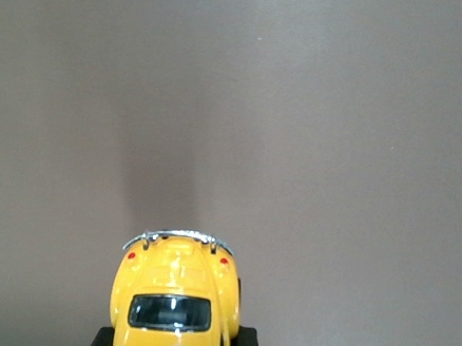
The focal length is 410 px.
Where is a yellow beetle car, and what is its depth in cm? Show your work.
Location: (174, 301)
Edge pixels: (113, 342), (229, 342)
Span in the image = 229 - 113 = 116 px
Physical span ≈ 4.0 cm
Distance from the camera = focal length × physical span / span in the image = 410 × 4.0 / 116 = 14.1 cm
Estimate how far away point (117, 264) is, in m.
0.296
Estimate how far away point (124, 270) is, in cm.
15.4
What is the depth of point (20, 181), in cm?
30.1
